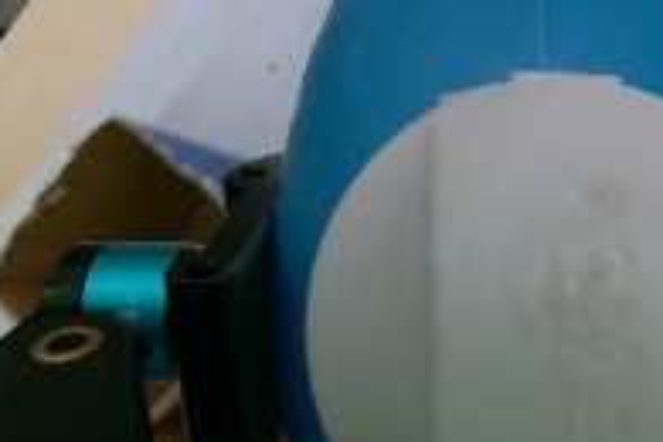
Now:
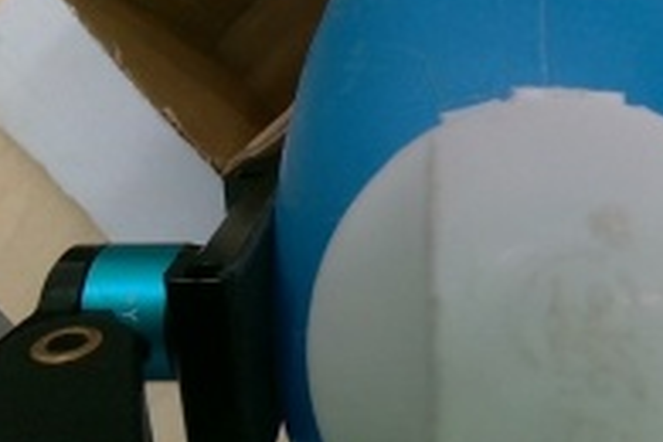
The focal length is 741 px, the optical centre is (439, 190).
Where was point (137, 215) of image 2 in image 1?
hidden
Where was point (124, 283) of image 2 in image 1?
on the gripper
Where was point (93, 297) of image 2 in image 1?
on the gripper
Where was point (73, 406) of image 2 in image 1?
on the gripper
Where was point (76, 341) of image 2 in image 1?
on the gripper
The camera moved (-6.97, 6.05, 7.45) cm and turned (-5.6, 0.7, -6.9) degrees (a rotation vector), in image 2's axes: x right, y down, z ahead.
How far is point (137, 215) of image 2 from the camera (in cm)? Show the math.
Match in image 1: hidden, so can't triangulate
Estimated depth ≈ 42.6 cm
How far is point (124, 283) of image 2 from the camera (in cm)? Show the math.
Match in image 1: it moves with the camera, so can't triangulate
Estimated depth ≈ 8.3 cm
